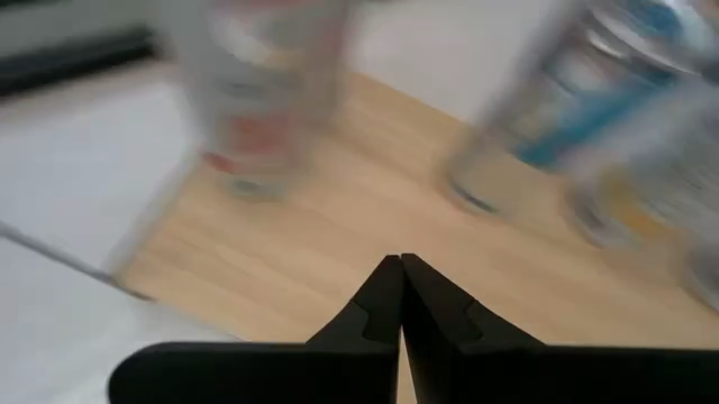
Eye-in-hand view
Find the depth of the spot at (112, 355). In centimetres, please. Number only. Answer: 21.0
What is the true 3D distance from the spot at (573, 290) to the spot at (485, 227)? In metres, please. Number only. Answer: 0.069
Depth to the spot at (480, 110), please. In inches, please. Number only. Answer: 13.5
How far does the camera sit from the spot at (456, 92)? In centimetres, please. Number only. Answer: 34.6
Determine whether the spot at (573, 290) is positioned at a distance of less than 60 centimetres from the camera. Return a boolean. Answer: true
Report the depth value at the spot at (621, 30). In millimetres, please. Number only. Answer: 125
